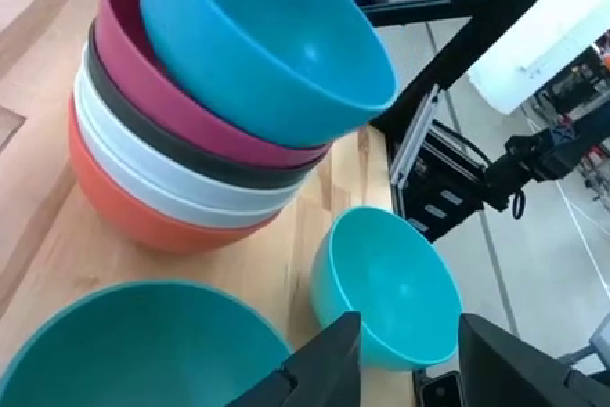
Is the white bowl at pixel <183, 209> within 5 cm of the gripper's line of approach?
no

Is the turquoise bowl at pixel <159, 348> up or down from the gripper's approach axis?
down

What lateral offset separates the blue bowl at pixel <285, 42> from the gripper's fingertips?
left by 7.0 cm

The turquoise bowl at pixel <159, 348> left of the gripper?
yes

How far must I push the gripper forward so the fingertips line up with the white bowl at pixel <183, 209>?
approx. 15.1 cm

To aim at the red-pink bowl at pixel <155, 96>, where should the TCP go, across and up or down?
left by 11.3 cm; up by 5.3 cm

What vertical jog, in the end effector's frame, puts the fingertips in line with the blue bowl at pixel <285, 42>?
up by 8.8 cm

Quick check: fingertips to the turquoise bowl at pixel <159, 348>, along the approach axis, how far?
approx. 13.2 cm

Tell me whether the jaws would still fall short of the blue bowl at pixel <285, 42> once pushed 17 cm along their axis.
yes

